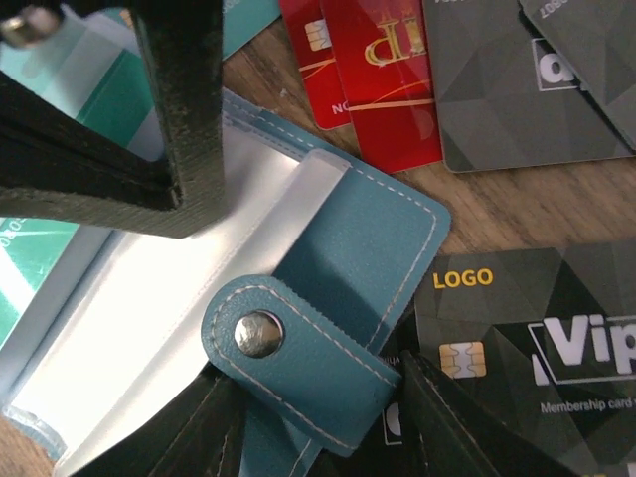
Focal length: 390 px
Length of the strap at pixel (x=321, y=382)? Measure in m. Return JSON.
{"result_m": 0.042}
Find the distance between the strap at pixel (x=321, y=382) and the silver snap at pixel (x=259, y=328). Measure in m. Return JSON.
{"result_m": 0.017}
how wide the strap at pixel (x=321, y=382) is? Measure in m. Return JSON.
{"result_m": 0.021}
